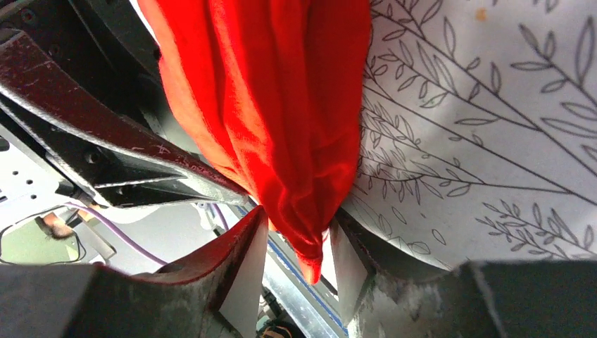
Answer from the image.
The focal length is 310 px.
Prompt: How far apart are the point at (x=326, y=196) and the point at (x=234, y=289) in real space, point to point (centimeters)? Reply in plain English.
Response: Around 4.9 cm.

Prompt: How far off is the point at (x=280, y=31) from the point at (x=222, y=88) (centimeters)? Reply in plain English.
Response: About 2.4 cm, straight-line.

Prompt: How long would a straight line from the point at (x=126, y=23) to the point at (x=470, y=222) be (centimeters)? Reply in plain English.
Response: Around 16.9 cm.

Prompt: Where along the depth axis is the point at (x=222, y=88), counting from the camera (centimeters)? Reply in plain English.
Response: That's 8.4 cm.

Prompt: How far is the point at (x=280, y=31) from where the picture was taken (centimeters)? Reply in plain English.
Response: It's roughly 7.0 cm from the lens.

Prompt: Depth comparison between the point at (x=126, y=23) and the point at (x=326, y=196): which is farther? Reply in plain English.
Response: That's the point at (x=126, y=23).

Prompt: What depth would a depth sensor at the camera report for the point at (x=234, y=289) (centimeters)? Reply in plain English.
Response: Maybe 7.6 cm.

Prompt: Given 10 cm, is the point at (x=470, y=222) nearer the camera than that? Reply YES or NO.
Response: YES

